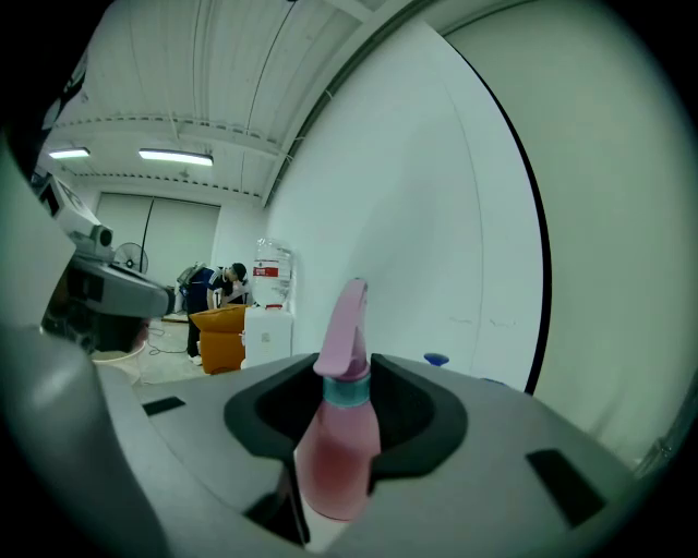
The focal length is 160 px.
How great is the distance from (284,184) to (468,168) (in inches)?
95.84

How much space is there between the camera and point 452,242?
0.945 ft

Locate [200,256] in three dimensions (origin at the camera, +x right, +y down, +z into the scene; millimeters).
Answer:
(-3255, -389, 2813)

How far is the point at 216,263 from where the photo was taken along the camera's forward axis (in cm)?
289.9

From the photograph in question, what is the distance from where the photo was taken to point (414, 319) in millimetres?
340

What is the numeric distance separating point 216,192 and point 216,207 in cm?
34.5

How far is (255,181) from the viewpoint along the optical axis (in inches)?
107.99

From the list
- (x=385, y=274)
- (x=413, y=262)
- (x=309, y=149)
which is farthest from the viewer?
(x=309, y=149)

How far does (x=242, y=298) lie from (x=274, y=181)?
2.296 meters

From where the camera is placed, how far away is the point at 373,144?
1.686ft

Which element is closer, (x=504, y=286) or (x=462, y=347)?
(x=504, y=286)

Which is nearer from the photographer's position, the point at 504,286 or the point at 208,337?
the point at 504,286

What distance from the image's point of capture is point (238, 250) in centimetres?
316.1

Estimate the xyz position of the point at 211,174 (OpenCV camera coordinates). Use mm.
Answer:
(-2699, -1930, 2310)

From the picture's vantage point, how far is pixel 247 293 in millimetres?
2998

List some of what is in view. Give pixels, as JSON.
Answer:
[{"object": "translucent pink plastic spray bottle", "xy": [340, 451]}]

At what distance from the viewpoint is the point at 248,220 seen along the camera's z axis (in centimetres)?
329.1

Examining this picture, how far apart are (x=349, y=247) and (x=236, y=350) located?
4.401 feet
